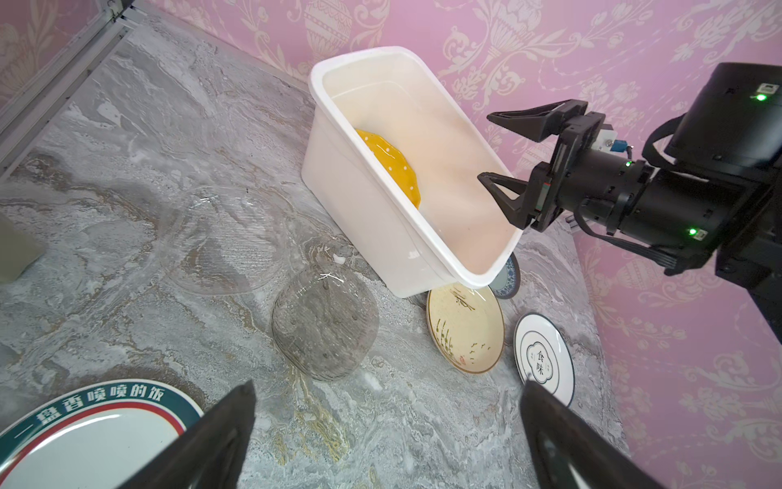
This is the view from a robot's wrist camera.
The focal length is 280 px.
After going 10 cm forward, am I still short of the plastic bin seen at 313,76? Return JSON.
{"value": true}
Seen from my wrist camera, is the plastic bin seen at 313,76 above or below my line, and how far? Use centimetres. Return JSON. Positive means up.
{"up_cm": 10.3}
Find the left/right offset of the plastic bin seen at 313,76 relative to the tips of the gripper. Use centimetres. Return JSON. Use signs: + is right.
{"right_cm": -8.3}
